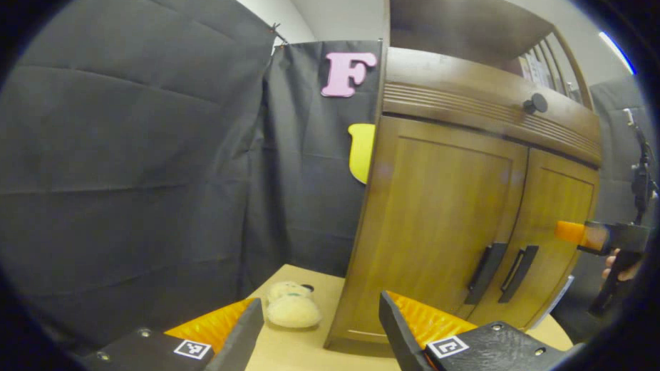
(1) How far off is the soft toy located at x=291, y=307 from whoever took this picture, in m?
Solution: Around 0.562 metres.
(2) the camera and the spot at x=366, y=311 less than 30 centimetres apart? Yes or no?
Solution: No.
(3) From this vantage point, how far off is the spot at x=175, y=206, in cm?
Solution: I'd say 78.2 centimetres.
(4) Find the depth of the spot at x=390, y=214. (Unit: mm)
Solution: Estimated at 401 millimetres.
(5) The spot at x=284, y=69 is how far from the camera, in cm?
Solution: Roughly 129.6 centimetres.
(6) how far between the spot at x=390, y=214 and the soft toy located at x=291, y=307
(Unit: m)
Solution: Roughly 0.431 metres in a straight line.
